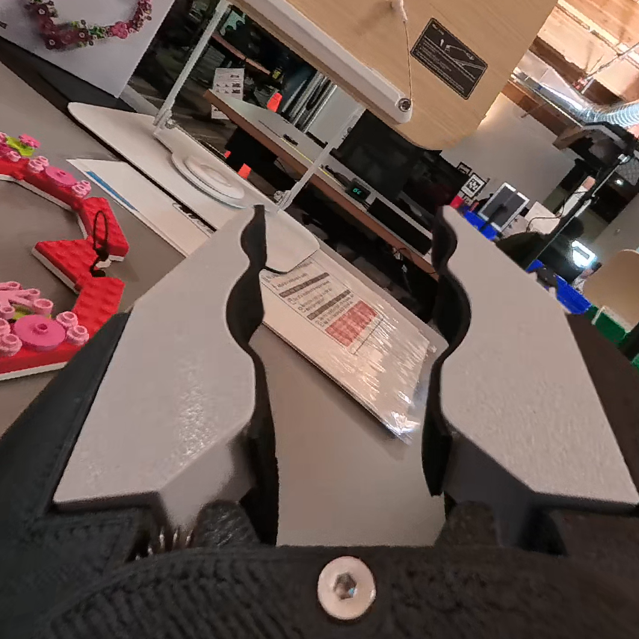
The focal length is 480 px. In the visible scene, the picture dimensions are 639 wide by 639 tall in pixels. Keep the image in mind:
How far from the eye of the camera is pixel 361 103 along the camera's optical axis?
1.322 ft

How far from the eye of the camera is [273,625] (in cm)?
5.3

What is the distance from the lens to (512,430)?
72 mm

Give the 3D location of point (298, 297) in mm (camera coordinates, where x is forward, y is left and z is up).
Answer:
(377, 14, 21)

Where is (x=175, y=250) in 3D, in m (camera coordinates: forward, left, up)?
(0.316, 0.092, 0.048)

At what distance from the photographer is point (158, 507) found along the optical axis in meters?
0.068

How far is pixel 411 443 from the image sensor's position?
1.036ft

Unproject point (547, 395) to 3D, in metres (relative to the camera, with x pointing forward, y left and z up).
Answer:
(0.076, -0.036, -0.011)

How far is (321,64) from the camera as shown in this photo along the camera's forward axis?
1.255 feet

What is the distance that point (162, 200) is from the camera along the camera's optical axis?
0.364 meters

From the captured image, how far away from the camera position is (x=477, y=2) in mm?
396

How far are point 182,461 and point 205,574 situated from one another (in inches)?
0.71

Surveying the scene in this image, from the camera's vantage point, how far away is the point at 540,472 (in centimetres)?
6.7

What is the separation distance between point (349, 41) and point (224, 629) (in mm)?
429
